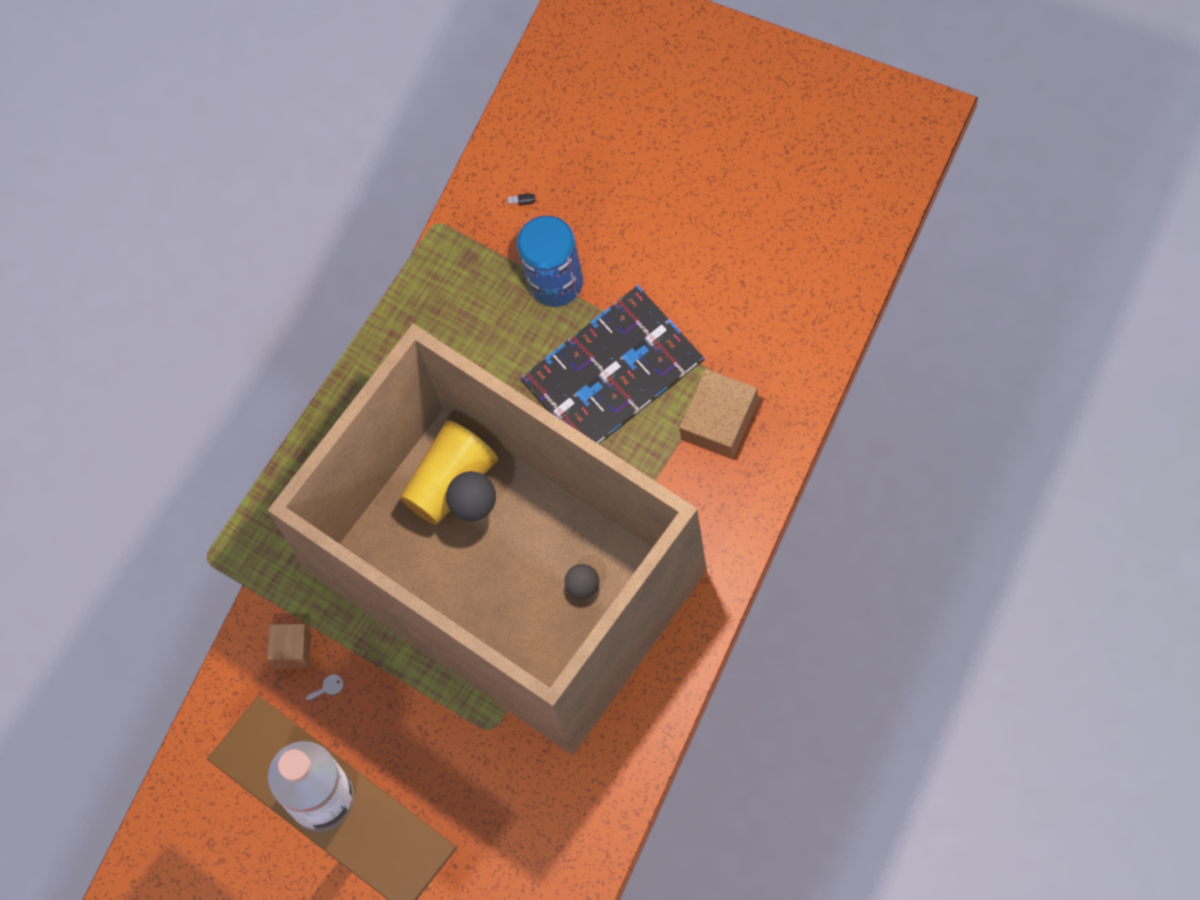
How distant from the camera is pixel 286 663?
10.123ft

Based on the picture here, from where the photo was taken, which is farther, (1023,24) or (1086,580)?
(1023,24)

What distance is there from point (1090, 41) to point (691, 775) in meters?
1.315

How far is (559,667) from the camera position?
307.6cm

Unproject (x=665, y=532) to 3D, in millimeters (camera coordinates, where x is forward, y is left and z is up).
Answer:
(2891, -69, -87)

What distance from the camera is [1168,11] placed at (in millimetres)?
4275

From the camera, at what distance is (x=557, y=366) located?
10.473 feet

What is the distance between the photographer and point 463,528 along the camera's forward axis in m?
3.142

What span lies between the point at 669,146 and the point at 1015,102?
3.681 ft

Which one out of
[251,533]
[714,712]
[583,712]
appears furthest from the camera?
[714,712]

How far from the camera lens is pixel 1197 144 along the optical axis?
4.195 meters

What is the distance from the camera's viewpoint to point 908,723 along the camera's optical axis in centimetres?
392.8

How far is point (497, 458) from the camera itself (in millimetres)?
3128

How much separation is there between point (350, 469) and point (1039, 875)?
1.326m

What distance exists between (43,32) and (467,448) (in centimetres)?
167.0

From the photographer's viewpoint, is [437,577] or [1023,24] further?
[1023,24]

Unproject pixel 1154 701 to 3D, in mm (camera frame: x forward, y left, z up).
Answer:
(3909, -790, -358)
